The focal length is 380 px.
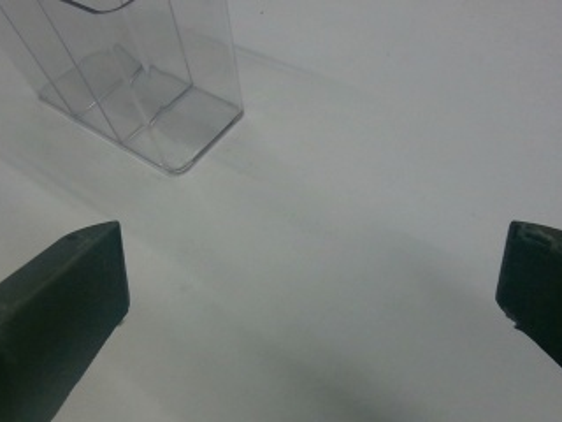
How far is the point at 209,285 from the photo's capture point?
0.163 meters

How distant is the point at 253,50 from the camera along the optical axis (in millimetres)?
257

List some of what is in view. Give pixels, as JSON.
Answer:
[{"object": "clear box", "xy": [125, 74]}]

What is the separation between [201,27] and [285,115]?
0.211 feet

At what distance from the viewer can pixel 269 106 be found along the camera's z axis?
0.225m

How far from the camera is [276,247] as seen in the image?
6.78 inches

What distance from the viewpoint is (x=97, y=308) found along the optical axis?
79mm

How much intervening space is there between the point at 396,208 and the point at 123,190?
0.445ft

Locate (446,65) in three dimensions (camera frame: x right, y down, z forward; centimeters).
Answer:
(10.3, -9.0, 23.8)

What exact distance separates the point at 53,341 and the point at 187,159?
14.7 cm

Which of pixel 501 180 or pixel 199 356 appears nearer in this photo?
pixel 199 356

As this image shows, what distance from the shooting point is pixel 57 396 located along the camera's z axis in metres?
0.067

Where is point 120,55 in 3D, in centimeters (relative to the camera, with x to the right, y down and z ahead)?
(-6.5, -6.3, 15.3)

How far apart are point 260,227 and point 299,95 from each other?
0.308ft

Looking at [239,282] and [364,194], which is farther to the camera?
[364,194]

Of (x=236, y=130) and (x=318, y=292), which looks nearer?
(x=318, y=292)

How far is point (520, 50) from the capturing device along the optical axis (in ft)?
0.794

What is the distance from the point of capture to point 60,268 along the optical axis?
0.226 ft
